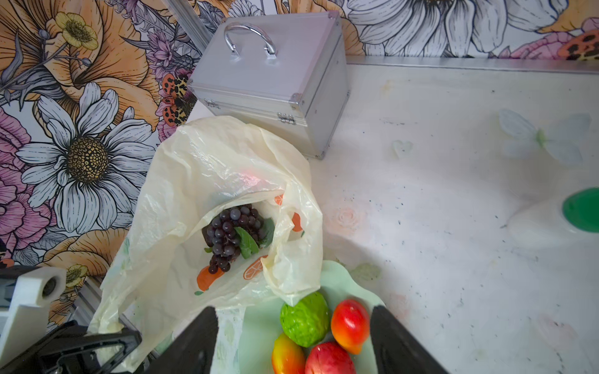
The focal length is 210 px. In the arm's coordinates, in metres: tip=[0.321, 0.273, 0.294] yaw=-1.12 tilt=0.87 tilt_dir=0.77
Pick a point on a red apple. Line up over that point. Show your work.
Red apple: pixel (329, 360)
Going straight down, the gripper lands at: (348, 290)
Error right in the image ≈ -0.030 m
Error up in the image ≈ -0.079 m
Image right, in the arm's axes = (cos(yaw), sin(yaw)) = (cos(-1.12), sin(-1.12)) = (0.436, -0.900)
Image up, in the arm's axes = (-sin(yaw), cos(yaw)) = (0.900, 0.436)
Move = error right × image right + error up × image up = -0.030 × (0.436, -0.900) + (-0.079) × (0.900, 0.436) = (-0.084, -0.007) m
Goal = tip + move = (0.321, 0.273) + (-0.084, -0.007) = (0.237, 0.266) m
Length of the move = √((-0.084)² + (-0.007)²) = 0.084 m
Lined up already (within 0.02 m)? 0.084 ≥ 0.02, so no
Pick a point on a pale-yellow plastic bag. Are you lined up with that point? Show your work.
Pale-yellow plastic bag: pixel (223, 164)
Going straight down, the gripper lands at: (348, 290)
Error right in the image ≈ -0.190 m
Error up in the image ≈ 0.194 m
Image right, in the arm's axes = (cos(yaw), sin(yaw)) = (cos(-1.12), sin(-1.12)) = (0.436, -0.900)
Image up, in the arm's axes = (-sin(yaw), cos(yaw)) = (0.900, 0.436)
Move = error right × image right + error up × image up = -0.190 × (0.436, -0.900) + 0.194 × (0.900, 0.436) = (0.092, 0.256) m
Goal = tip + move = (0.321, 0.273) + (0.092, 0.256) = (0.413, 0.529) m
Length of the move = √(0.092² + 0.256²) = 0.272 m
Lined up (within 0.02 m)? 0.272 ≥ 0.02, so no
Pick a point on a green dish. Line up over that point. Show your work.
Green dish: pixel (263, 329)
Going straight down, the gripper lands at: (348, 290)
Error right in the image ≈ -0.140 m
Error up in the image ≈ -0.055 m
Image right, in the arm's axes = (cos(yaw), sin(yaw)) = (cos(-1.12), sin(-1.12)) = (0.436, -0.900)
Image up, in the arm's axes = (-sin(yaw), cos(yaw)) = (0.900, 0.436)
Move = error right × image right + error up × image up = -0.140 × (0.436, -0.900) + (-0.055) × (0.900, 0.436) = (-0.111, 0.102) m
Goal = tip + move = (0.321, 0.273) + (-0.111, 0.102) = (0.210, 0.375) m
Length of the move = √((-0.111)² + 0.102²) = 0.151 m
Lined up already (within 0.02 m)? 0.151 ≥ 0.02, so no
